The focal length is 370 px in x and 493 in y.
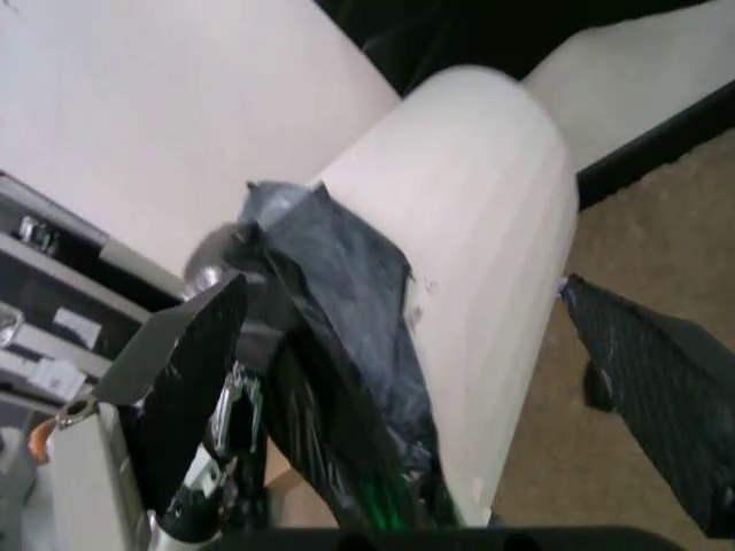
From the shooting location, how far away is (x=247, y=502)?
2.793ft

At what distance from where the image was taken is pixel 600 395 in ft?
1.492
